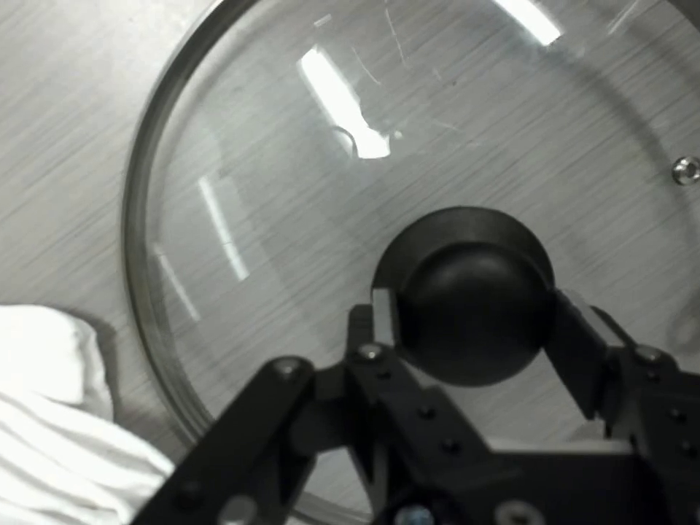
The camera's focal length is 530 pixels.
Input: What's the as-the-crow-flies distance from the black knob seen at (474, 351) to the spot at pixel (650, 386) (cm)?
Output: Roughly 5.3 centimetres in a straight line.
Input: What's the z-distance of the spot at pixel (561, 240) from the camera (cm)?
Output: Maybe 22.4 centimetres.
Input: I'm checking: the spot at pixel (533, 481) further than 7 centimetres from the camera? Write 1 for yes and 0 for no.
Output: 1
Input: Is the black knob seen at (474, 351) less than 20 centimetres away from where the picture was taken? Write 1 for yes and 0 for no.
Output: 1
